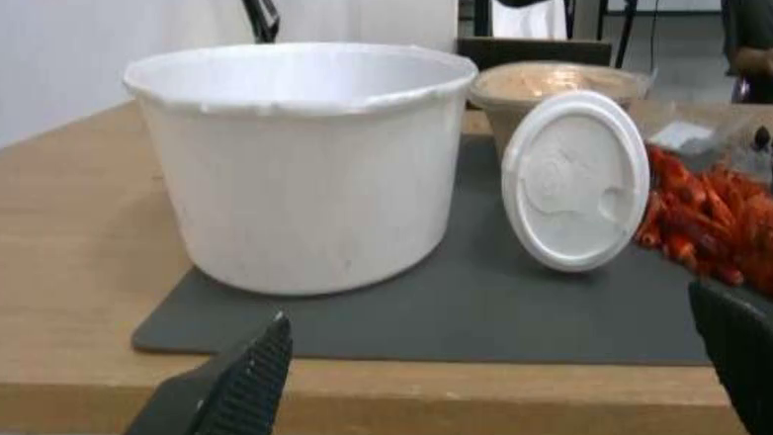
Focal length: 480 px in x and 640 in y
Prompt: How wide is the lidded cup, for grasping purposes?
Response: 9 centimeters

Prompt: Checking: how far is the lidded cup from my camera right now?
Response: 30 centimeters

